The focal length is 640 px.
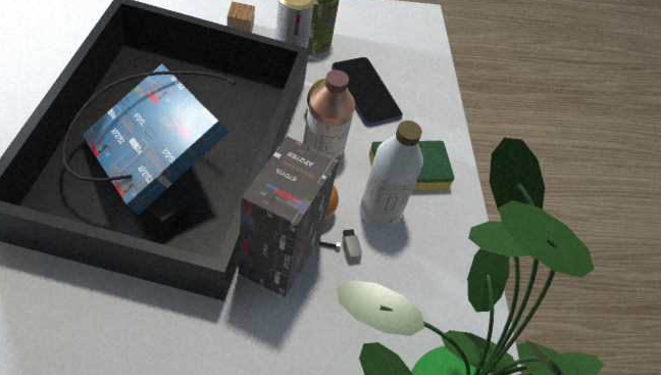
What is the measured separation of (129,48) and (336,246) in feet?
1.538

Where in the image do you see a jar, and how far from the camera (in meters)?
[322, 6], 0.991 meters

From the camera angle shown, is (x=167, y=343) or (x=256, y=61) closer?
(x=167, y=343)

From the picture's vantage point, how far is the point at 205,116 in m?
0.781

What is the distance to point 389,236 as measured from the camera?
34.71 inches

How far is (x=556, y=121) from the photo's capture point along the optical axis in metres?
2.229

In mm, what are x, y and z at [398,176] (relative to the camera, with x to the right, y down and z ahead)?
(85, -14, 790)

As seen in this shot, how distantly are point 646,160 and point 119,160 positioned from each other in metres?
1.932

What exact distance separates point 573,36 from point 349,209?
1995mm

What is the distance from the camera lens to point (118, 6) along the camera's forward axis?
965 millimetres

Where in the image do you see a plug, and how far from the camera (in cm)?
(351, 245), 84.5 cm

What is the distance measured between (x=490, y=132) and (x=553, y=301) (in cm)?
63.6

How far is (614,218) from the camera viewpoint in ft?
6.573

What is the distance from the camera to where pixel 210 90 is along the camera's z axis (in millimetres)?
991

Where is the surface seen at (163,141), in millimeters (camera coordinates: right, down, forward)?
(-204, -56, 791)

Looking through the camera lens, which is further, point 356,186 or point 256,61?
point 256,61

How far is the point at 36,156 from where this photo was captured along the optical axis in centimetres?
83.7

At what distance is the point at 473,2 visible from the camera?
2565mm

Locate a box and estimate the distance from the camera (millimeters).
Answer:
(153, 138), 805 millimeters
